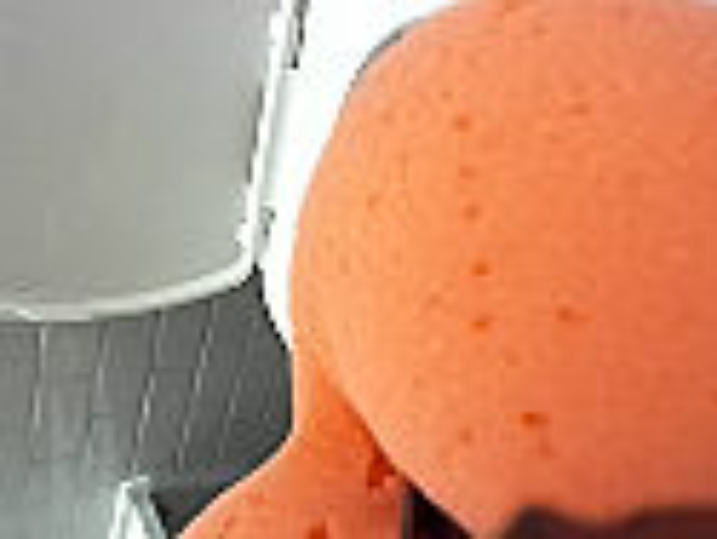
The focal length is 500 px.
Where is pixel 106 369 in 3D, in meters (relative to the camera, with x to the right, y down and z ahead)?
(-0.387, 0.154, 0.780)

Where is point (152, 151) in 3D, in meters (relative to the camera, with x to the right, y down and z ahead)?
(-0.174, -0.099, 0.429)

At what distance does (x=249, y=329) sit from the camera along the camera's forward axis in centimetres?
90.0

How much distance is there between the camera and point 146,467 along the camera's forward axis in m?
0.904

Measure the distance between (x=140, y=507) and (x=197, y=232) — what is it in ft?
2.036

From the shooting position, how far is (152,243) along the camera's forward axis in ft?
1.467

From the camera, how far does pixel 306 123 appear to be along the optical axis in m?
0.426

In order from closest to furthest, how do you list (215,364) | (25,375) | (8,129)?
(8,129)
(25,375)
(215,364)

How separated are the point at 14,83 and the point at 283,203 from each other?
21.3 cm

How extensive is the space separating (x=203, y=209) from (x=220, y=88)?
106 mm

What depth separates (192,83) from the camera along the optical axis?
0.427 metres

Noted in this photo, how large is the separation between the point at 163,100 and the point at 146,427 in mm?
640

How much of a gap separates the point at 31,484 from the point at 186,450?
24.0 centimetres

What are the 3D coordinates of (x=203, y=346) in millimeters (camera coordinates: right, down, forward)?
(-263, 132, 861)

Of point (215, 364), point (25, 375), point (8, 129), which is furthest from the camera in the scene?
point (215, 364)

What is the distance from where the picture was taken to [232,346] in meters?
0.896

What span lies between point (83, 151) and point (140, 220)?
6.9cm

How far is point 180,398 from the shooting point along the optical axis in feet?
2.892

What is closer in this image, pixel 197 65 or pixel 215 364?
pixel 197 65

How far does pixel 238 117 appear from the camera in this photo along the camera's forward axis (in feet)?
1.472

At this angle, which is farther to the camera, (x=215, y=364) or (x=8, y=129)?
(x=215, y=364)

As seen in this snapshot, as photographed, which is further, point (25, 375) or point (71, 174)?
point (25, 375)

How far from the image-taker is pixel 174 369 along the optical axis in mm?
849
